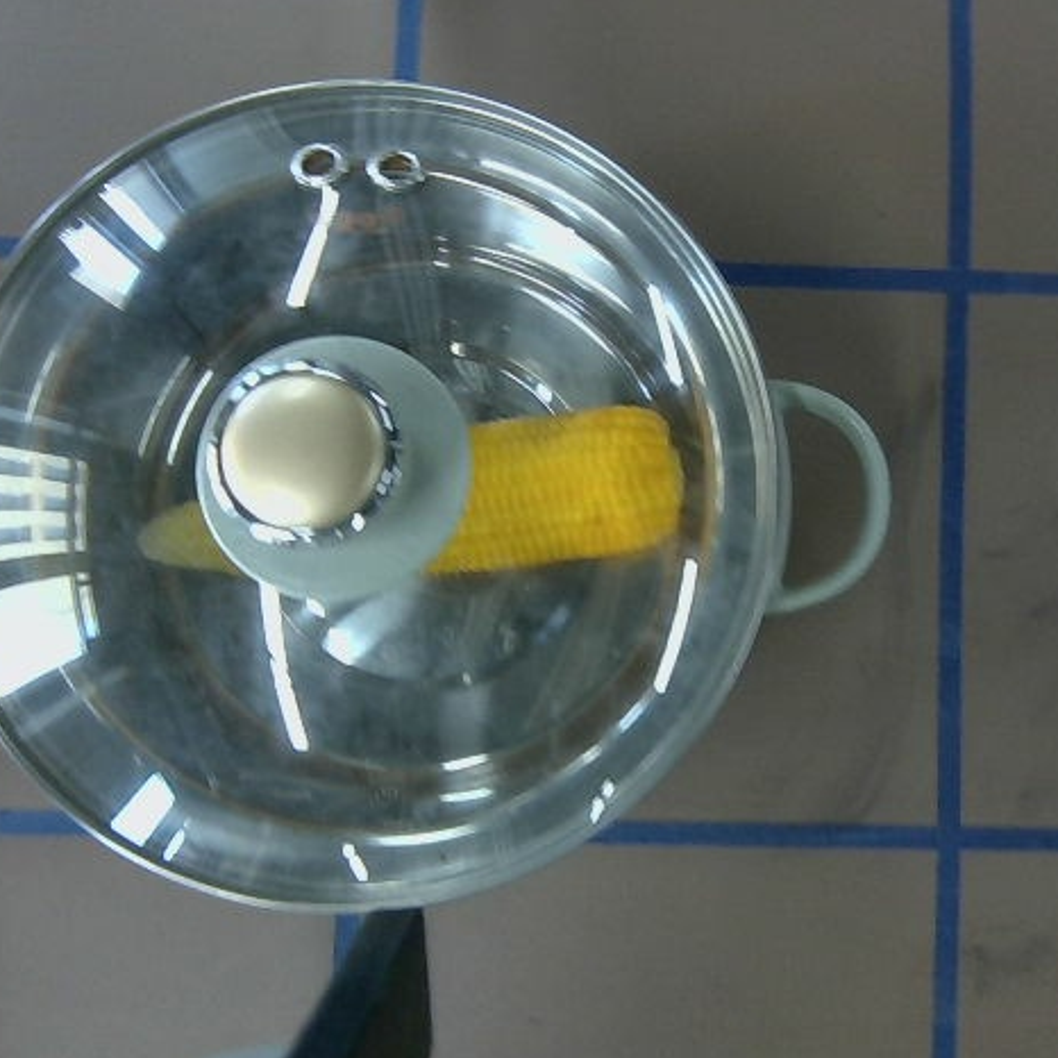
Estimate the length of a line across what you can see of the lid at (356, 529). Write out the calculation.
Physical size ≈ 23.5 cm
Edge pixels: (356, 85), (356, 907)
Apparent size = 907 - 85 = 822 px
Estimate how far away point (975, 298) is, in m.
0.447
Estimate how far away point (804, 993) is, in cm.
42.1
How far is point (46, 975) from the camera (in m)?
0.411
